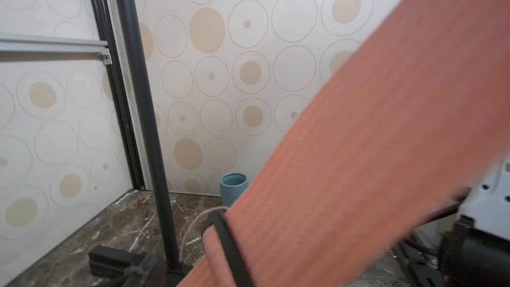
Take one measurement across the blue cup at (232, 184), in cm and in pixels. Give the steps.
True size ≈ 8.2 cm
Edge pixels: (221, 197), (242, 174)
Apparent size = sqrt((242 - 221)^2 + (197 - 174)^2) = 31 px
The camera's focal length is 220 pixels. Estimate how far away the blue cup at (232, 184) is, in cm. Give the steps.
Depth = focal length * true size / apparent size = 220 * 8.2 / 31 = 58.2 cm
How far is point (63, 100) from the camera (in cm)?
55.9
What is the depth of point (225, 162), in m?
0.692
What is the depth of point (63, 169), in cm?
56.4
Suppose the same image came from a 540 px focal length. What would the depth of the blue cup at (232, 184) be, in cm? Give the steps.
Depth = focal length * true size / apparent size = 540 * 8.2 / 31 = 142.8 cm
